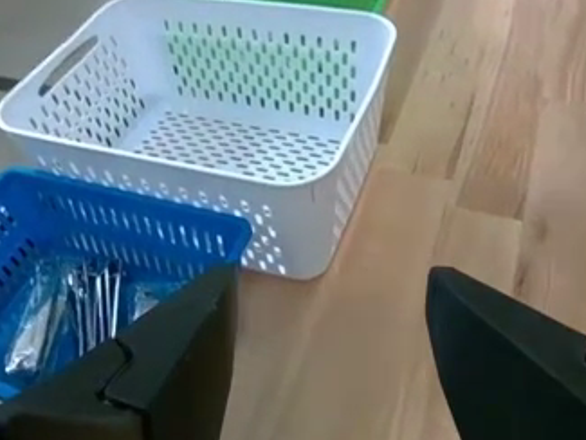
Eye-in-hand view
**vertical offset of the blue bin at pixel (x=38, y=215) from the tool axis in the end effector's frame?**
Down 67 mm

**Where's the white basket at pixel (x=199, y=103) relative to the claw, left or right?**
Left

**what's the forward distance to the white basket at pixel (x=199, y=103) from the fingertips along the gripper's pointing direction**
330 mm

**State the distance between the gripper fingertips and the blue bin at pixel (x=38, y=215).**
270 mm

